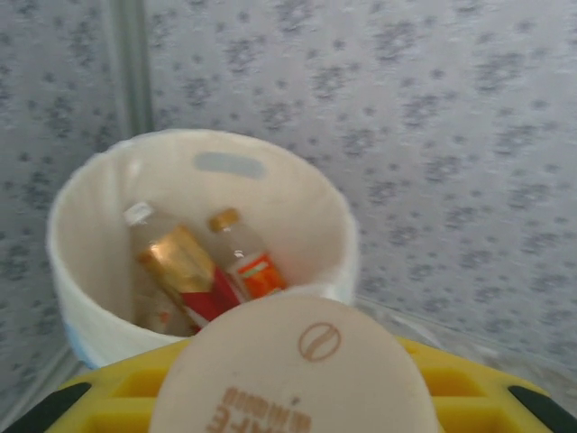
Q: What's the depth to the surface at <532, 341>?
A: approx. 62.6 cm
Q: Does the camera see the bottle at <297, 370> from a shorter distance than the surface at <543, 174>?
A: yes
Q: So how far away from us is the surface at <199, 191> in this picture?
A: approx. 45.6 cm
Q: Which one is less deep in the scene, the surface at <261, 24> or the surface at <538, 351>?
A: the surface at <261, 24>
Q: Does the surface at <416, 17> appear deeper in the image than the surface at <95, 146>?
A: no
